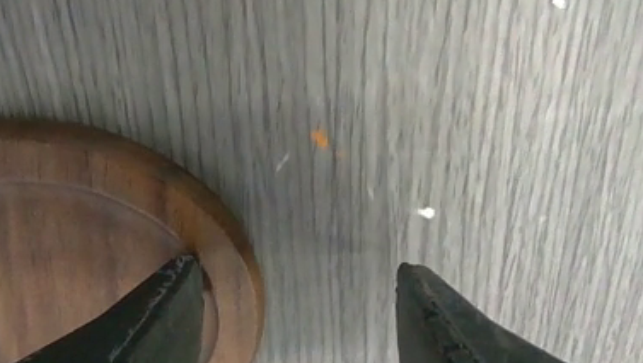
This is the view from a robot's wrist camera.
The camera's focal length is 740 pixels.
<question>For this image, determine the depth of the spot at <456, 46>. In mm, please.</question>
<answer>137</answer>
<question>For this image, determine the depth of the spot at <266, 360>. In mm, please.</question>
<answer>175</answer>
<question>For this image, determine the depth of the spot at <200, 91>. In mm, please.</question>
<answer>136</answer>
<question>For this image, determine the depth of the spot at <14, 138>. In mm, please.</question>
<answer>131</answer>
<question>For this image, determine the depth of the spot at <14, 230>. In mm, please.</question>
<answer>140</answer>
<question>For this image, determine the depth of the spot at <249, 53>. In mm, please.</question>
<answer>133</answer>
